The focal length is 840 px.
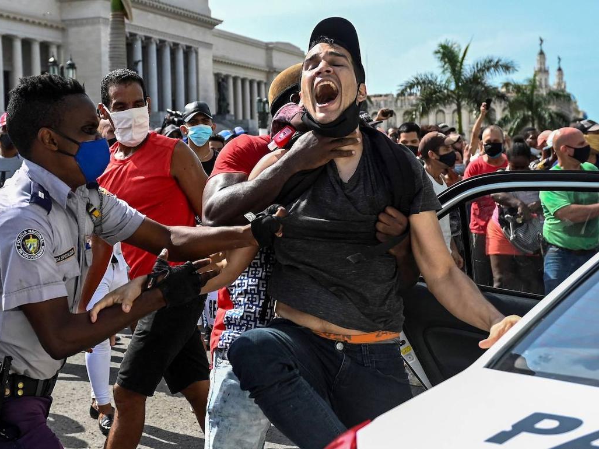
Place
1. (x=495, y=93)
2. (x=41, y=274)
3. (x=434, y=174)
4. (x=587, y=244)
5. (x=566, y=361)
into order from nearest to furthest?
1. (x=566, y=361)
2. (x=41, y=274)
3. (x=587, y=244)
4. (x=434, y=174)
5. (x=495, y=93)

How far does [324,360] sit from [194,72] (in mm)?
77073

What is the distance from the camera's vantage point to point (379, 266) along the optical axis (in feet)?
9.58

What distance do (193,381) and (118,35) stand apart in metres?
19.3

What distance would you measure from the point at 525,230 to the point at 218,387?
69.8 inches

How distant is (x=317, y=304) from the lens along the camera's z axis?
284 cm

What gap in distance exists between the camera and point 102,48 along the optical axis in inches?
2460

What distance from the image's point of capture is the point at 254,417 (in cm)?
297

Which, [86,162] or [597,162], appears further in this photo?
[597,162]

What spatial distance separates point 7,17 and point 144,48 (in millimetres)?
14541

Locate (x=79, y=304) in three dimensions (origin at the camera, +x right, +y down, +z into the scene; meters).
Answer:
(-0.80, 0.29, 3.06)

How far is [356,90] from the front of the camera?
296 cm

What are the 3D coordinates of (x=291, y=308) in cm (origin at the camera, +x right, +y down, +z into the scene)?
(-3, 29, 295)

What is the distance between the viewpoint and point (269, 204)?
2.95m

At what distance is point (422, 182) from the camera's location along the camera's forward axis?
9.69 ft

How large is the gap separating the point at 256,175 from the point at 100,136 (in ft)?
1.90

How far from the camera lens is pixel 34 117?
2833 mm

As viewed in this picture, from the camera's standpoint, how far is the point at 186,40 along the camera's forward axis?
251 ft

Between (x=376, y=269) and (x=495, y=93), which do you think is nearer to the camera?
(x=376, y=269)

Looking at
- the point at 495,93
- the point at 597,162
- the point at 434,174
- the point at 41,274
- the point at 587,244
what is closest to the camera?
the point at 41,274

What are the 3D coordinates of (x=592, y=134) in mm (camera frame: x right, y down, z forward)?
(2957, -910, 8466)

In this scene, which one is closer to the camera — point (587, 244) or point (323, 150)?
point (323, 150)

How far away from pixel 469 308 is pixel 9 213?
60.8 inches
